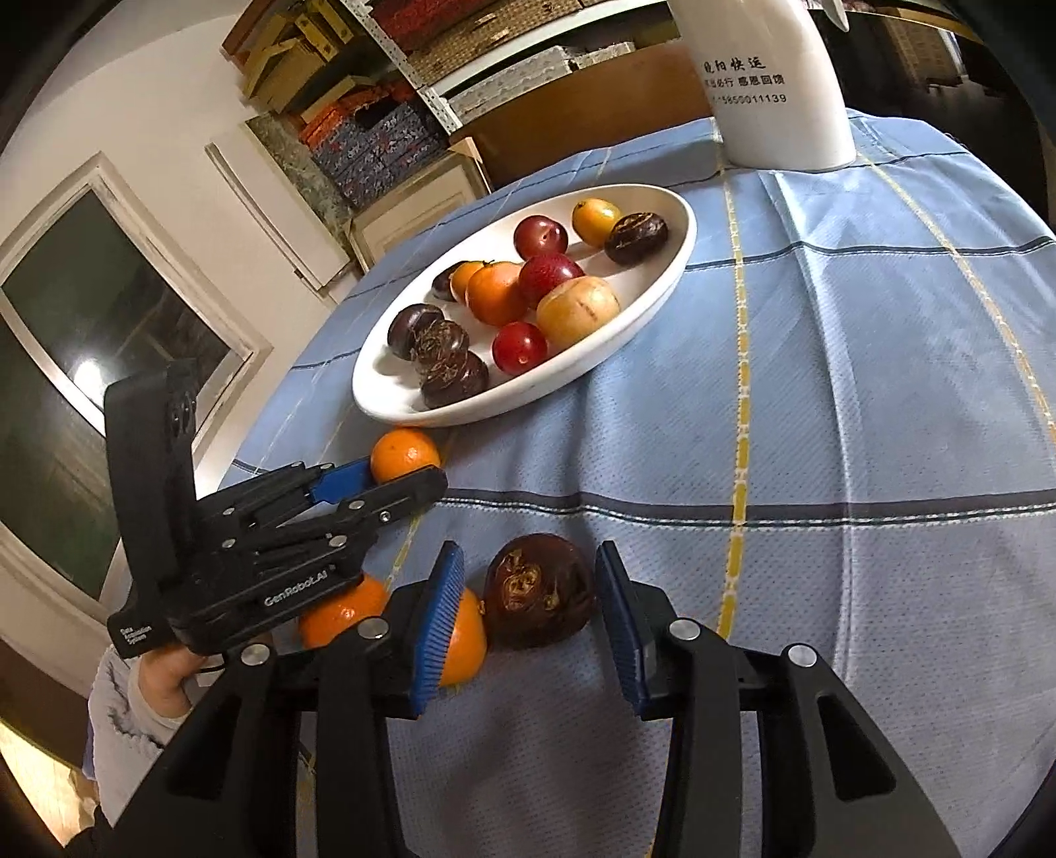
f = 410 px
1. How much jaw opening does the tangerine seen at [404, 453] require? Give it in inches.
Measured across, the tangerine seen at [404, 453] comes to 1.4 in.
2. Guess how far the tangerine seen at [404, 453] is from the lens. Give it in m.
The range from the camera to the tangerine seen at [404, 453] is 0.191 m.
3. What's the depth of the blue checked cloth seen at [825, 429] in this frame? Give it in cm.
From where the picture was taken, the blue checked cloth seen at [825, 429] is about 12.3 cm away.
